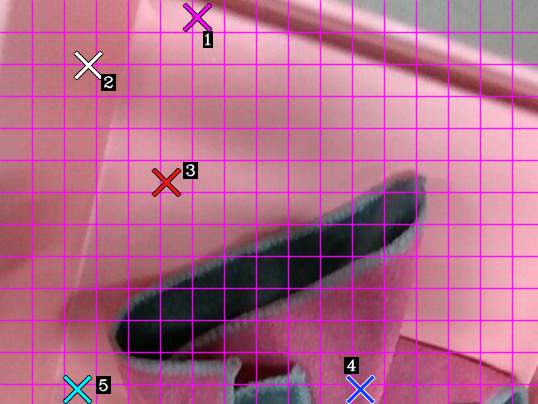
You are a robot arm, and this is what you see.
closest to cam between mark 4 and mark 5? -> Mark 4
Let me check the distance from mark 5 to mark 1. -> Roughly 178mm
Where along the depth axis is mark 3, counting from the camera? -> Roughly 283mm
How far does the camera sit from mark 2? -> Roughly 234mm
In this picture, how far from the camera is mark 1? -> Roughly 263mm
